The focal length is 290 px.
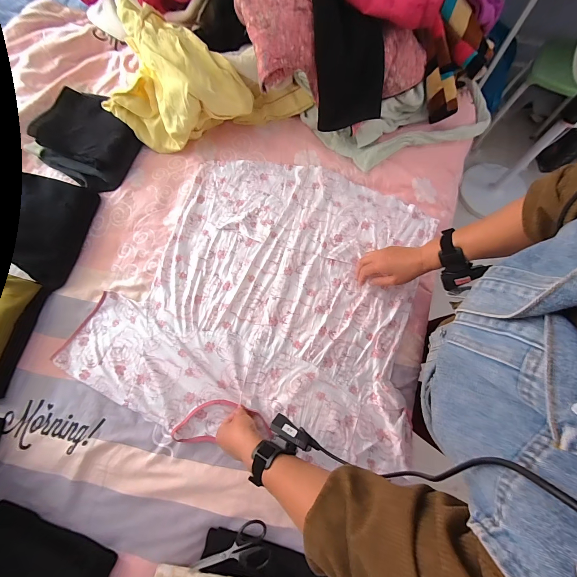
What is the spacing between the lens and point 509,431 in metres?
0.222

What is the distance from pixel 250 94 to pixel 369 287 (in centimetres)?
53.3

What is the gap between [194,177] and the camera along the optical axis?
71.0 centimetres

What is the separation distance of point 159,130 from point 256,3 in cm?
33.2

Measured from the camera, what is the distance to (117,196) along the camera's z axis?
698 mm

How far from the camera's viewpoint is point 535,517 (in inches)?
6.74

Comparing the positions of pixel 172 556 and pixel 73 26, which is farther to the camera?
pixel 73 26

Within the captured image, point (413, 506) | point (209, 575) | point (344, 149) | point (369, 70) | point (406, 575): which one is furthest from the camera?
point (344, 149)

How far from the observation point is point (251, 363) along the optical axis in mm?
583

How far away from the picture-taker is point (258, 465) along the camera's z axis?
0.410 m

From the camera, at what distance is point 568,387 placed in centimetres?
17.3

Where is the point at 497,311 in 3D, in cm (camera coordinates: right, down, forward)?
(18.6, 2.0, 25.5)

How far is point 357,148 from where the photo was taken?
0.720 meters

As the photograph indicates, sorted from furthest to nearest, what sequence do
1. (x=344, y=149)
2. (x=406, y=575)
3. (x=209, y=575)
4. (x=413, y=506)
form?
(x=344, y=149) > (x=209, y=575) > (x=413, y=506) > (x=406, y=575)

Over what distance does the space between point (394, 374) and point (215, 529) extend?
0.435 metres

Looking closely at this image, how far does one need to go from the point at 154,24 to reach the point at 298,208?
0.508 m

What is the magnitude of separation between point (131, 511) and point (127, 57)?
44.11 inches

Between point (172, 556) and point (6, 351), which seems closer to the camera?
point (172, 556)

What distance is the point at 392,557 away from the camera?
0.809 feet

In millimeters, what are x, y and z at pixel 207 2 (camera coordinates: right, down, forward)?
(-193, -678, 681)

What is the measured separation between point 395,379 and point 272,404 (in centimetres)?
26.0

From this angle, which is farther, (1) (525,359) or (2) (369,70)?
(2) (369,70)

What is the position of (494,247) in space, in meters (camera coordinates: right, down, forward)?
(0.317, -0.063, 0.442)
